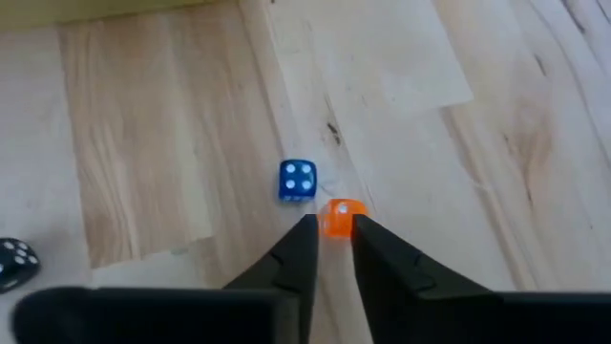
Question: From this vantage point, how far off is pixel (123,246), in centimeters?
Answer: 11.2 centimeters

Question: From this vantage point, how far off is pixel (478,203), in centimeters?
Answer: 13.5 centimeters

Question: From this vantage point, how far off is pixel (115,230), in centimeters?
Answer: 11.3 centimeters

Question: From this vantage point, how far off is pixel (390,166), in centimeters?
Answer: 13.4 centimeters

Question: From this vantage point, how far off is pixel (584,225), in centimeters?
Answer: 13.9 centimeters

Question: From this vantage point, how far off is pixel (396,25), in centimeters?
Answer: 15.4 centimeters

